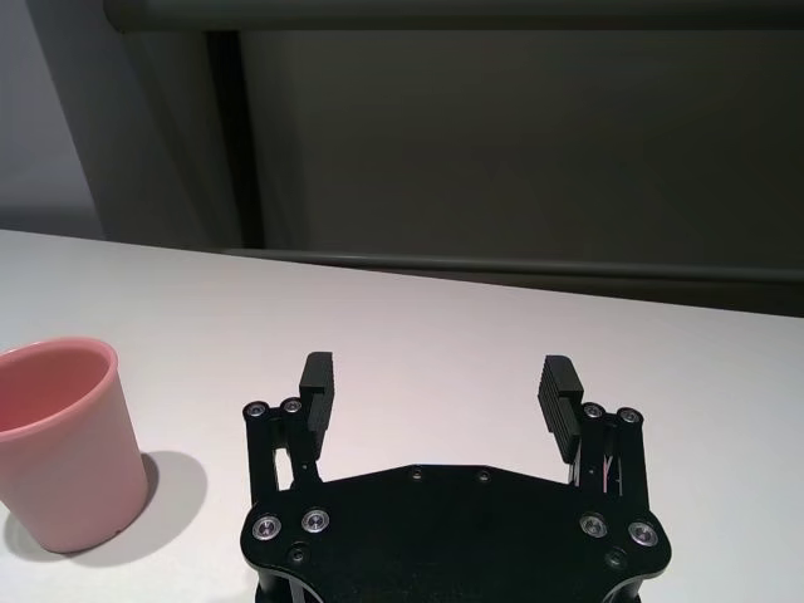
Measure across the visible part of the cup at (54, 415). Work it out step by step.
Real size ≈ 9.9 cm
Edge pixels: (37, 344), (87, 546)
Size in pixels = √((87 − 37)² + (546 − 344)²) = 208 px
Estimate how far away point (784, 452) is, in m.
0.28
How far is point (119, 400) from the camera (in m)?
0.23
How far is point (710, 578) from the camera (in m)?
0.22
